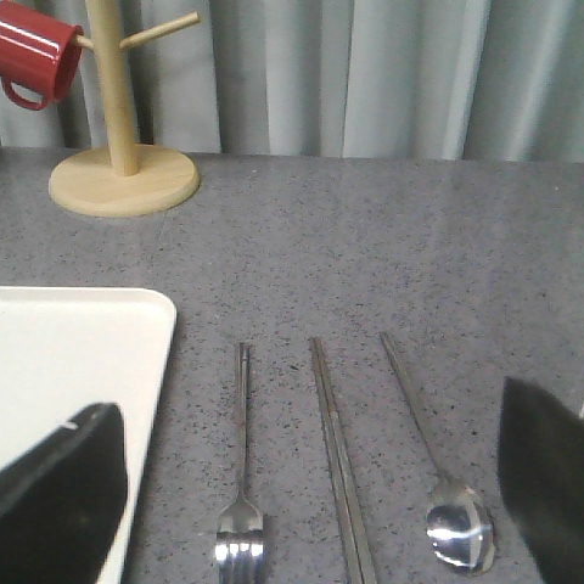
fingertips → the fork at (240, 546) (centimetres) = 21.3
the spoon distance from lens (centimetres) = 32.3
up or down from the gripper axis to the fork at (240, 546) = down
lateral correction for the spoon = right
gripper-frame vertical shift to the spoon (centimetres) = 16.7 down
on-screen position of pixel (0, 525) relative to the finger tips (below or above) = below
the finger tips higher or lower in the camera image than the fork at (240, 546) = higher
